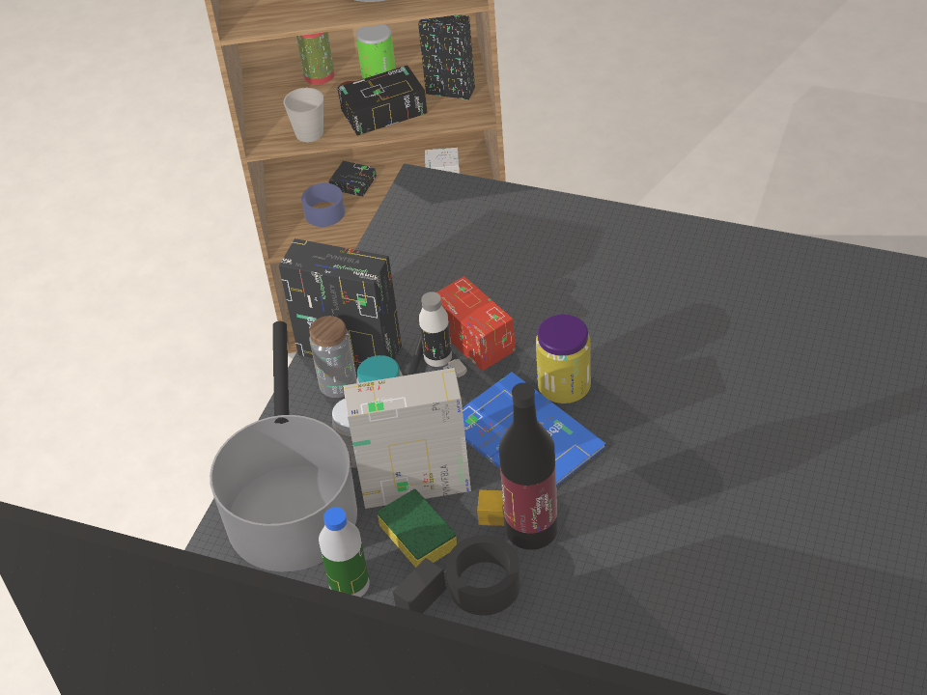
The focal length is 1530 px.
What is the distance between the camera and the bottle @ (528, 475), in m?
2.07
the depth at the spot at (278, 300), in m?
3.43
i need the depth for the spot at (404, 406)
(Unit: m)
2.11
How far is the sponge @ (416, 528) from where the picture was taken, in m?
2.19
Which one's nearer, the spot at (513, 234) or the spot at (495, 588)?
spot at (495, 588)
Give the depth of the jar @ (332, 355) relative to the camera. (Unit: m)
2.34
